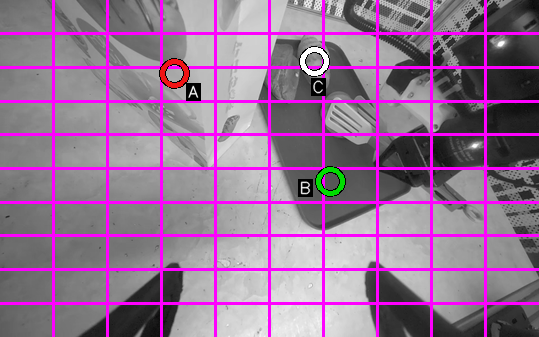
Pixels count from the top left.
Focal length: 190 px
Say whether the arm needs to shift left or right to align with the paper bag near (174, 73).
left
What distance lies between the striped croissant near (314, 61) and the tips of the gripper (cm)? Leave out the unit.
39.0
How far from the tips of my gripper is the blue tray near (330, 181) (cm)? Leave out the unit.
26.6
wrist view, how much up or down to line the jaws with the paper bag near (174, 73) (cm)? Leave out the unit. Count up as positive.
8.3
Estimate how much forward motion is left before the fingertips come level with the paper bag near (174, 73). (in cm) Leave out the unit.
8.1
